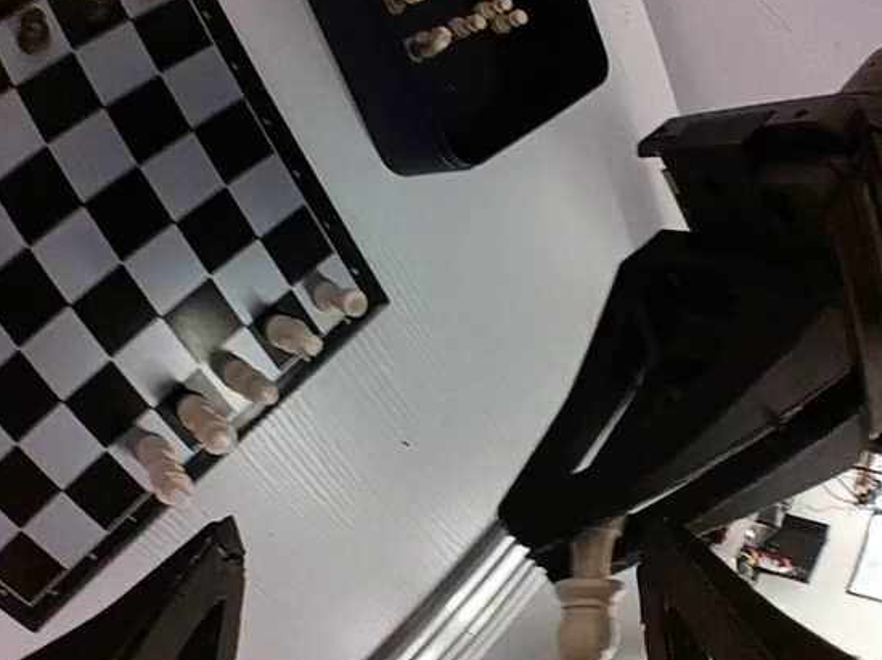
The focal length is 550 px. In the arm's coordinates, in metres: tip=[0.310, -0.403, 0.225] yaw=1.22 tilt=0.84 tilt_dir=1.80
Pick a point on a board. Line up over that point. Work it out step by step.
Board: pixel (138, 209)
Spot straight below the gripper: (166, 379)
Offset right in the picture ~ -0.012 m
Offset up in the picture ~ 0.081 m
Picture right, in the arm's axes = (cos(yaw), sin(yaw)) = (cos(1.22), sin(1.22)) = (0.344, 0.939)
Picture up, in the arm's axes = (-sin(yaw), cos(yaw)) = (-0.939, 0.344)
Move = offset right * picture right + offset up * picture up = -0.012 * (0.344, 0.939) + 0.081 * (-0.939, 0.344) = (-0.080, 0.017) m
Target = tip + move = (0.310, -0.403) + (-0.080, 0.017) = (0.230, -0.386) m
Distance to move = sqrt((-0.080)**2 + 0.017**2) = 0.082 m
Already lined up (within 0.02 m)? 0.082 >= 0.02, so no
